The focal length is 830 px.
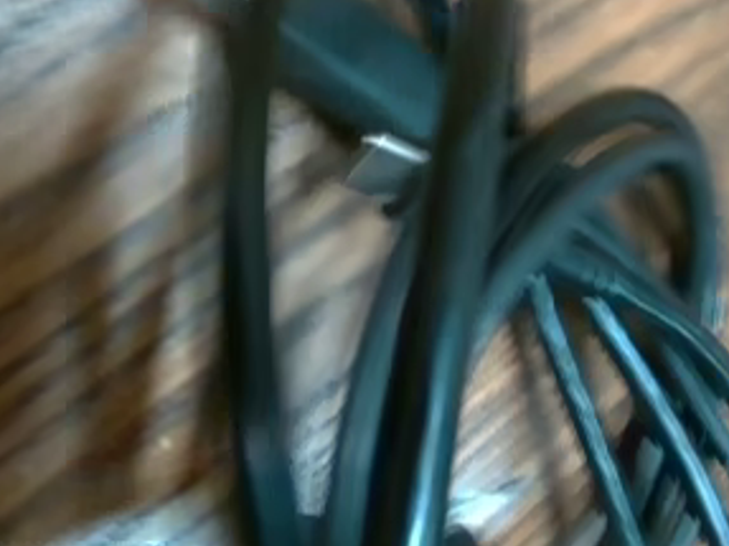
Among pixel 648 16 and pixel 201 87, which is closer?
pixel 201 87

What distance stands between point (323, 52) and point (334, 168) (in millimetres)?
19

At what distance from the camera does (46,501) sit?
0.098 m

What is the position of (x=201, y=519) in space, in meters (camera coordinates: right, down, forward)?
(-0.021, 0.032, 0.107)

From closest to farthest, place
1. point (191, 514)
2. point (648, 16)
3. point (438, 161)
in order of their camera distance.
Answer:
1. point (438, 161)
2. point (191, 514)
3. point (648, 16)

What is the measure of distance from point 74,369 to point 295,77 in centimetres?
4.2

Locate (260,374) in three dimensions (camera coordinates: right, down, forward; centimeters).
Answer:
(-1.3, 1.2, 10.2)

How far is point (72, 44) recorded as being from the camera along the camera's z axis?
0.294 ft

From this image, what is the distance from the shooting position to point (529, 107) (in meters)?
0.120

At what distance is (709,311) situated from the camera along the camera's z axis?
136 millimetres

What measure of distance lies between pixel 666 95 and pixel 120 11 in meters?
0.086

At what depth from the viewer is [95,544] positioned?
0.101m

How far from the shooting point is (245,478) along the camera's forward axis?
0.105 metres

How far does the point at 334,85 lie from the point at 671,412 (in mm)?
76

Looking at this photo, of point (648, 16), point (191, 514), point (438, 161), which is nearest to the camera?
point (438, 161)

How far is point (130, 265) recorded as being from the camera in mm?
97

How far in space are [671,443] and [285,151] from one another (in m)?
0.076

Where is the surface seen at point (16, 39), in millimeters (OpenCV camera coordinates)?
(-36, -24, 87)

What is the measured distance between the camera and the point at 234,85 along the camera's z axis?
0.312 ft

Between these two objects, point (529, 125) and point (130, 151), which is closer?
point (130, 151)

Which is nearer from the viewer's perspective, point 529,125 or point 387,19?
point 387,19

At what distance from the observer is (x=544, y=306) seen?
0.120 metres
